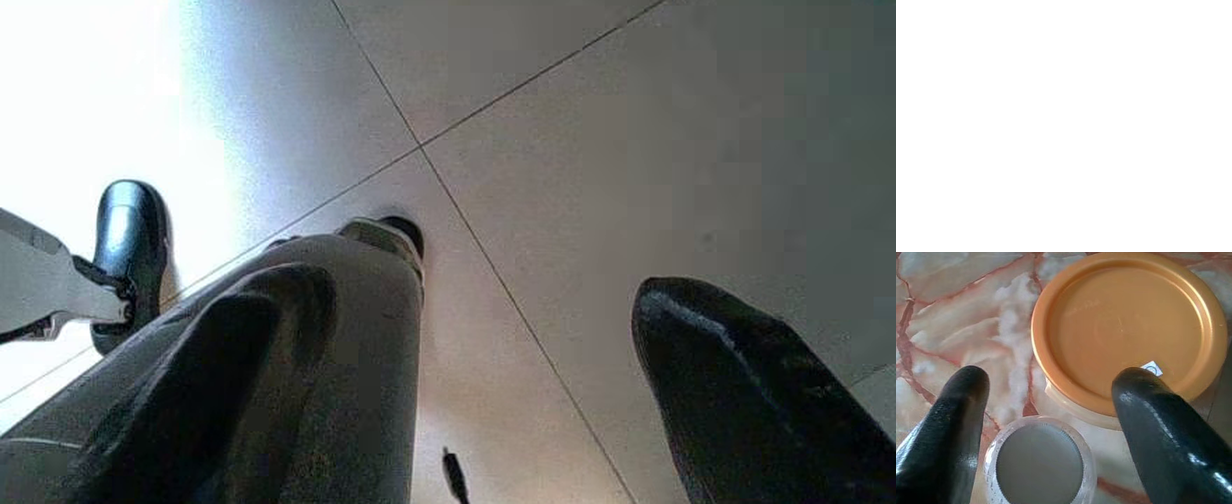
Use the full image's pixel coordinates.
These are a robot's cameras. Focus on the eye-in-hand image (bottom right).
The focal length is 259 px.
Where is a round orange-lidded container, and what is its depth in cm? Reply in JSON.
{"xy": [1133, 327], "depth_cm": 18.1}
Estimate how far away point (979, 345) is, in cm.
25.3
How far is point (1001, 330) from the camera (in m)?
0.26
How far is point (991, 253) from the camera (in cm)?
29.3
